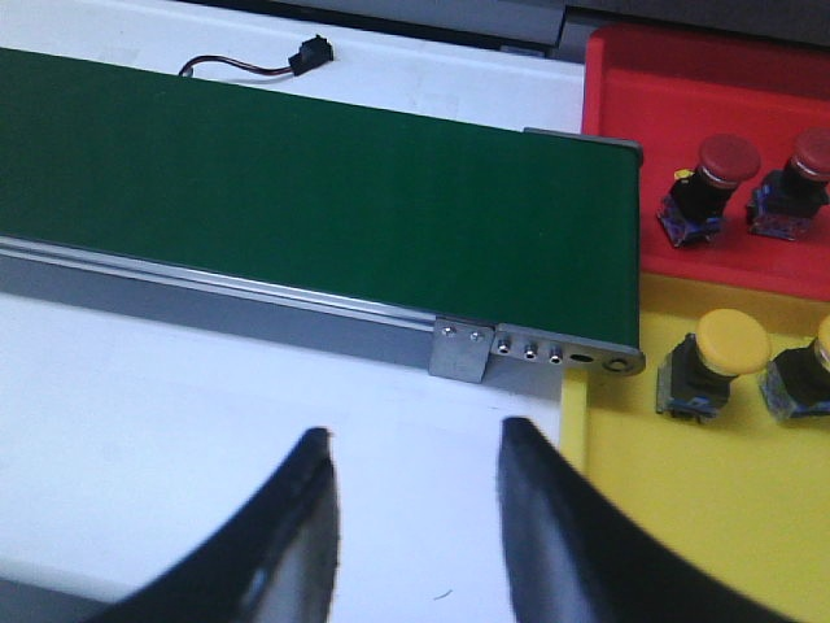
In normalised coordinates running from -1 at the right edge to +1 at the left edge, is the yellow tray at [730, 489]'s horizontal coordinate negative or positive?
negative
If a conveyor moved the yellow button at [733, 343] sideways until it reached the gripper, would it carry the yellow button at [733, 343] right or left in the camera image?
left
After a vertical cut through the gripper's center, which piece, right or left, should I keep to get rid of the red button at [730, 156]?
left
